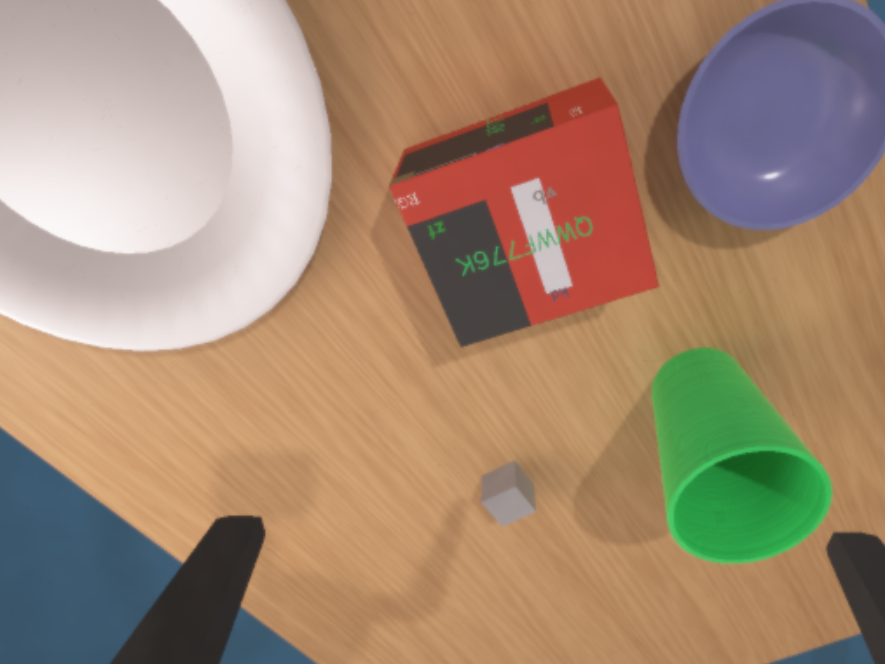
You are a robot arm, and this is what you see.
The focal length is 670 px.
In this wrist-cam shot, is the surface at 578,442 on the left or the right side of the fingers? Right.
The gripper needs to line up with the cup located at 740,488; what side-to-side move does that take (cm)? 12.8 centimeters right.
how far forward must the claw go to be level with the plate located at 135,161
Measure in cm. Approximately 26.1 centimeters.
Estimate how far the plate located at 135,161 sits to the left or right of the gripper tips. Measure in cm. 20.0 centimeters left.
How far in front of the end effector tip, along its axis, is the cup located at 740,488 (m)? Approximately 0.202 meters.
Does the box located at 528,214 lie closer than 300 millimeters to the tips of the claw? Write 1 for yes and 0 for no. 1
